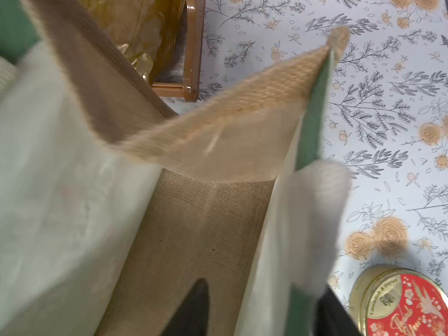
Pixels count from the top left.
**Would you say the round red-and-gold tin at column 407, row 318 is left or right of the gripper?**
right

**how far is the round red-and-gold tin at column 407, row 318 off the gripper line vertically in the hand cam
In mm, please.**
down by 176 mm

